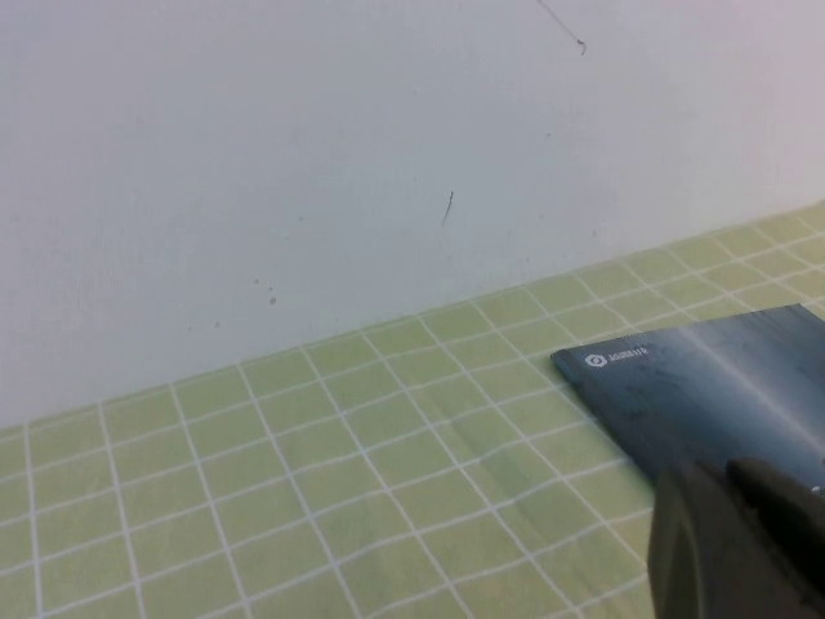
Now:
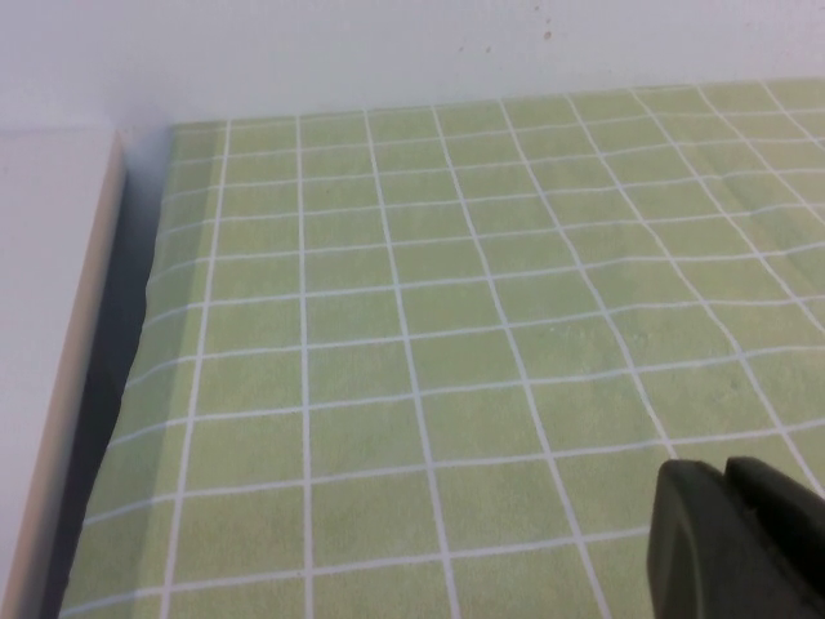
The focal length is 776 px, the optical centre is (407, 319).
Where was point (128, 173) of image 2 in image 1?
out of view
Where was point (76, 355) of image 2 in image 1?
out of view
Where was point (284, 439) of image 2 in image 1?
out of view
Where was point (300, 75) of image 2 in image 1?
[22, 386]
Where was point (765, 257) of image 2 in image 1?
[497, 509]
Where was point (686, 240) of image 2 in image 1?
[427, 505]
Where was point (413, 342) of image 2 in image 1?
out of view
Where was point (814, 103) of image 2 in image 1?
[518, 318]
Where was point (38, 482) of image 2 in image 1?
out of view
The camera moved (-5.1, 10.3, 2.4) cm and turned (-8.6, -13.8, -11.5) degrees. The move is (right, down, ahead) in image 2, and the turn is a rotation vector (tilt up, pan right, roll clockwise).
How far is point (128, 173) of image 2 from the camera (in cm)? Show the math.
Match in image 1: out of view, so can't triangulate
Estimated depth ≈ 62.6 cm
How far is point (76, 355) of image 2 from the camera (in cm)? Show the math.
Match in image 1: out of view, so can't triangulate
Estimated depth ≈ 41.4 cm
